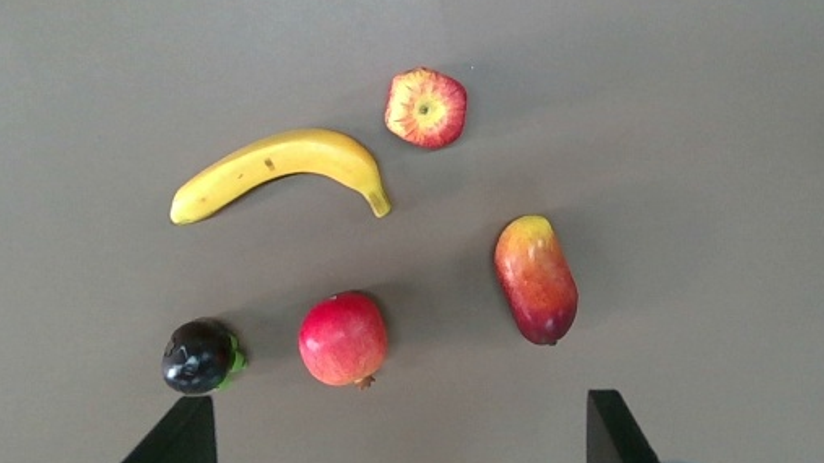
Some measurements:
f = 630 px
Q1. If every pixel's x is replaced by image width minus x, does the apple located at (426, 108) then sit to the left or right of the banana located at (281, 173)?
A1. left

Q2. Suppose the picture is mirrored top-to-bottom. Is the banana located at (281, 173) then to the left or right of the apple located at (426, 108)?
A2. left

